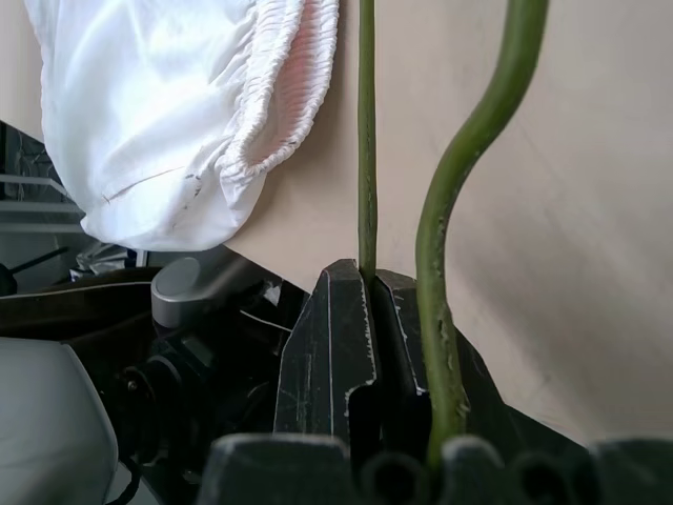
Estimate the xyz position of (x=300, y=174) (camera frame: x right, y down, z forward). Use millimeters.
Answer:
(-15, -37, 200)

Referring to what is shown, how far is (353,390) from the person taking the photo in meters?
0.055

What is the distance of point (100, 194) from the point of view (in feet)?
0.907

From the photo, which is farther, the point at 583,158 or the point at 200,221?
the point at 200,221

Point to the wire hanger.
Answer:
[366,127]

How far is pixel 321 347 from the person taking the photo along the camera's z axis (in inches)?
2.45

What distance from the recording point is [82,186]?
298 millimetres

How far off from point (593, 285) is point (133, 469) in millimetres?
332

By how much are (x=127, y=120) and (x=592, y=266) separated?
24.4 centimetres

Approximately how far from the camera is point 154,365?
35.4cm

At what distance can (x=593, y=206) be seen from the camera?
0.443 ft

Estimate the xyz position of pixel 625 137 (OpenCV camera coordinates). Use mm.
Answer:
(92, -35, 128)

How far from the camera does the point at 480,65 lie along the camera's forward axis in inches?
5.98

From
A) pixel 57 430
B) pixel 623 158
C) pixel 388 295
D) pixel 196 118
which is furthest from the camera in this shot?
pixel 57 430

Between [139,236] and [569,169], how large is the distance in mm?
211

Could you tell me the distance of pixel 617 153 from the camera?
0.130 meters

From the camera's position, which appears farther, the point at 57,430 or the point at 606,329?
the point at 57,430

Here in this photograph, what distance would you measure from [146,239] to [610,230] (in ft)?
0.703
